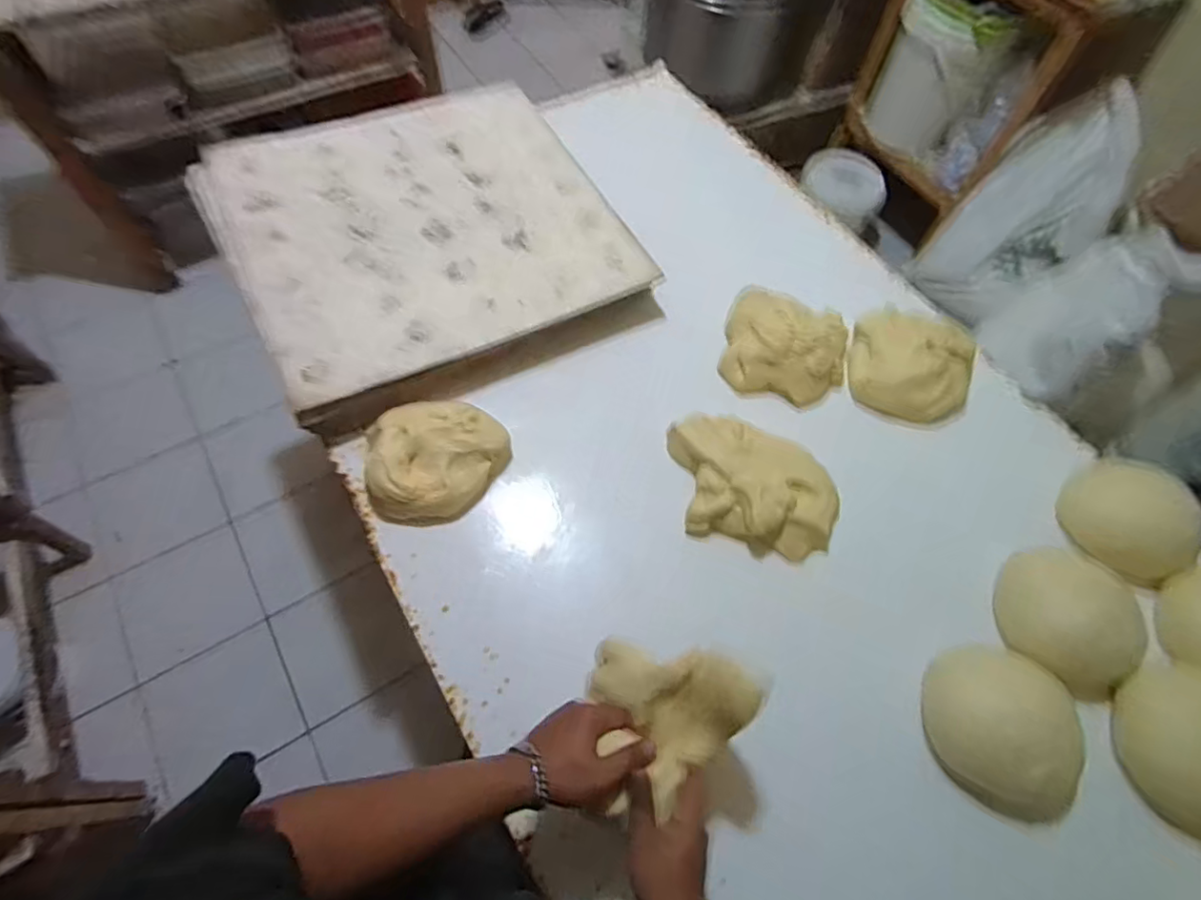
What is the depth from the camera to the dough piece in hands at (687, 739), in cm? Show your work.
Edge pixels: (765, 690), (656, 818)
Physical span across the line of sight ≈ 16.8 cm
Span in the image = √((765 − 656)² + (818 − 690)²) = 168 px
Focal length ≈ 600 px
Depth = focal length × physical span ÷ span in the image = 600 × 16.8 ÷ 168 = 60.0 cm
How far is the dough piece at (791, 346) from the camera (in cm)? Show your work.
Edge pixels: (724, 333), (844, 362)
Physical span across the line of sight ≈ 19.4 cm
Span in the image = √((844 − 724)² + (362 − 333)²) = 123 px
Depth = focal length × physical span ÷ span in the image = 600 × 19.4 ÷ 123 = 94.6 cm
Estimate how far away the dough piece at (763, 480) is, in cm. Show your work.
Edge pixels: (686, 510), (839, 510)
Physical span across the line of sight ≈ 21.1 cm
Span in the image = 839 − 686 = 153 px
Depth = focal length × physical span ÷ span in the image = 600 × 21.1 ÷ 153 = 82.7 cm
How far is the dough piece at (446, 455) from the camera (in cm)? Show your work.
Edge pixels: (363, 458), (511, 458)
Physical span across the line of sight ≈ 20.4 cm
Span in the image = 511 − 363 = 148 px
Depth = focal length × physical span ÷ span in the image = 600 × 20.4 ÷ 148 = 82.7 cm
